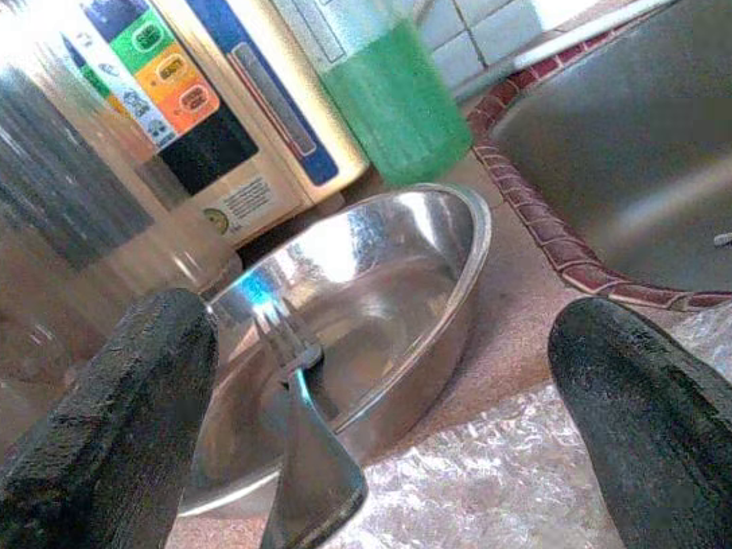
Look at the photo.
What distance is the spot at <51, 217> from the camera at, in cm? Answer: Around 27.9 cm.
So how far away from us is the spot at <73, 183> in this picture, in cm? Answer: About 28.1 cm.
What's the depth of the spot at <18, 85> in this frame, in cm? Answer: Roughly 26.3 cm from the viewpoint.
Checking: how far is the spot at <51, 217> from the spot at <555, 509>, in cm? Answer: Estimated: 27.9 cm.
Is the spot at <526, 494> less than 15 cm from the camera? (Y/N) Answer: Y
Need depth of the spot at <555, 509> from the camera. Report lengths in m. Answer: It's 0.095 m away.
